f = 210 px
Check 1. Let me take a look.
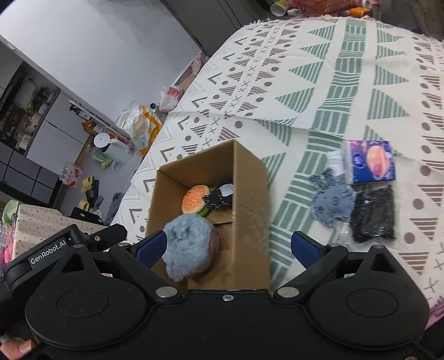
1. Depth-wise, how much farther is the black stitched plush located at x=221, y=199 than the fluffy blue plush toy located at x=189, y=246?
1.9 inches
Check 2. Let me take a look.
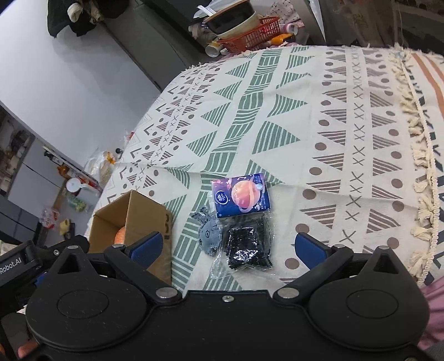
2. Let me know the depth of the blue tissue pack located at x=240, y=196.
10.4 inches
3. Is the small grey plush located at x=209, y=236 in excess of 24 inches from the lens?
No
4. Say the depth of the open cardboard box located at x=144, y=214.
11.9 inches
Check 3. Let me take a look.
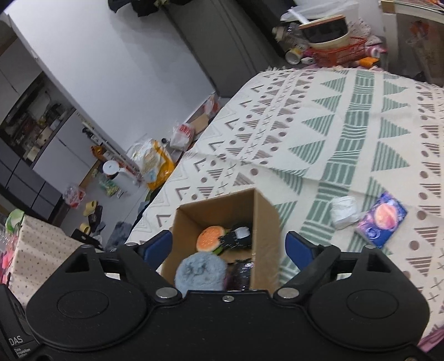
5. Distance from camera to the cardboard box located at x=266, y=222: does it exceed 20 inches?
No
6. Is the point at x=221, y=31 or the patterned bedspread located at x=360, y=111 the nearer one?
The patterned bedspread located at x=360, y=111
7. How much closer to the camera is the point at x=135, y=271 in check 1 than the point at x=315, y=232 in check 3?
8.8 inches
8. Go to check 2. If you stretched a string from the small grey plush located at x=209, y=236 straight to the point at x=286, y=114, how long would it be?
9.3 inches
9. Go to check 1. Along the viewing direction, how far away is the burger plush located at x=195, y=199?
12.9 inches
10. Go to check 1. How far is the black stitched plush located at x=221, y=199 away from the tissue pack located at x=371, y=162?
8.3 inches
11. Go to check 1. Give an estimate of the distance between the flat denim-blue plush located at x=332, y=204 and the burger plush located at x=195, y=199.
8.0 inches
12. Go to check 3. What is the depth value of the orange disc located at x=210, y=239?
13.4 inches
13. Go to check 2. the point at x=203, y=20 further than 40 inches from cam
No
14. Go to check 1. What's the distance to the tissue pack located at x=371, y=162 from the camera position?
7.7 inches
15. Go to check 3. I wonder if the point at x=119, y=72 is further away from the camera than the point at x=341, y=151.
Yes
